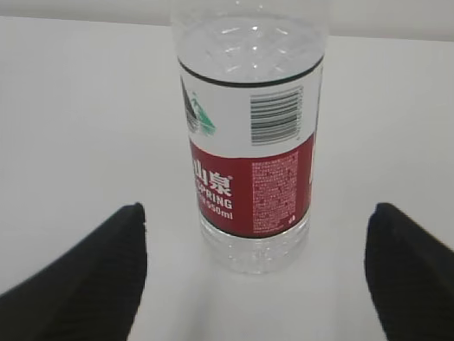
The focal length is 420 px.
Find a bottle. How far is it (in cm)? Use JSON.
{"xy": [266, 133], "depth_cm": 16.7}
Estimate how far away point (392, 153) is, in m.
0.316
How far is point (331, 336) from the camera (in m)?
0.212
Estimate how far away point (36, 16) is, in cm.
52.0
